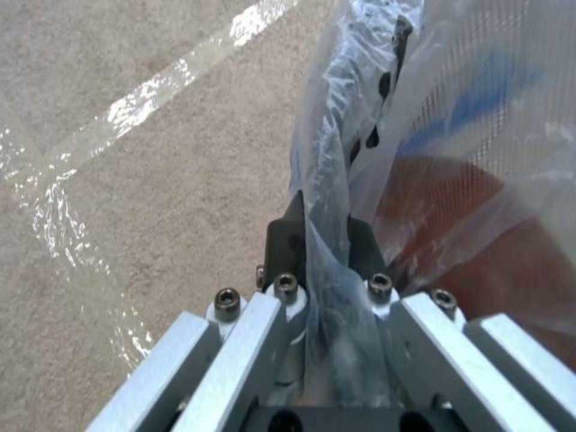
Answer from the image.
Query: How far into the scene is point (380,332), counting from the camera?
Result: Its depth is about 9.3 centimeters.
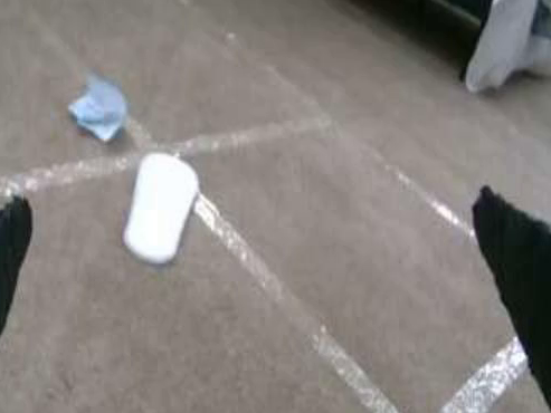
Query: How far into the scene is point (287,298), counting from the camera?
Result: Its depth is about 87.8 centimeters.
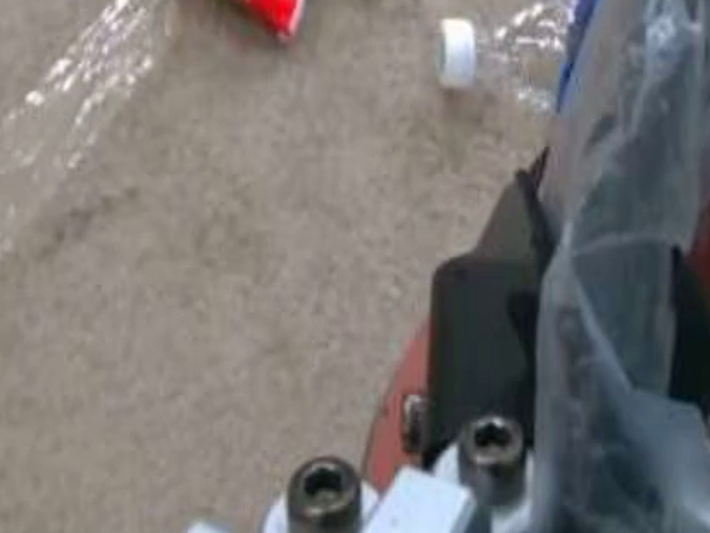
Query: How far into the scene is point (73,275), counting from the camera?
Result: Its depth is about 45.2 centimeters.
